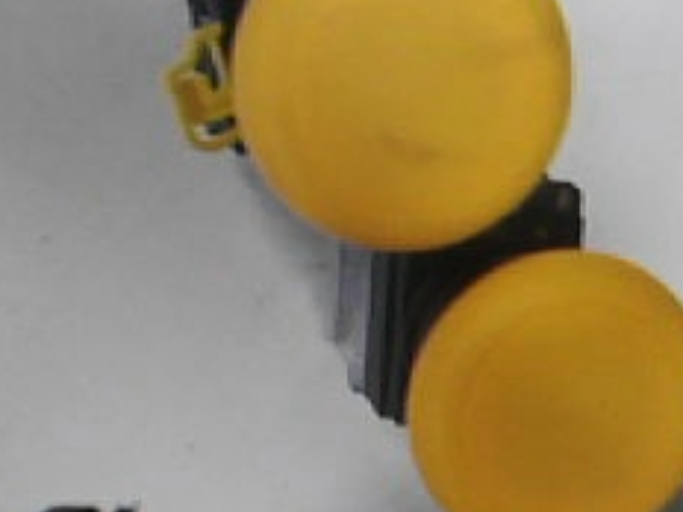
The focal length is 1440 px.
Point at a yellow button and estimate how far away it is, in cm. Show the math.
Pixel: (560, 381)
Edges: (456, 300), (660, 504)
Span in pixels = √((660 − 456)² + (504 − 300)²) = 288 px
True span ≈ 3.7 cm
Distance from the camera = focal length × true span ÷ span in pixels = 1440 × 3.7 ÷ 288 = 18.5 cm
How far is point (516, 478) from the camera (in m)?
0.18
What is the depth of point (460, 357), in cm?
17.2
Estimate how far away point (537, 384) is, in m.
0.17
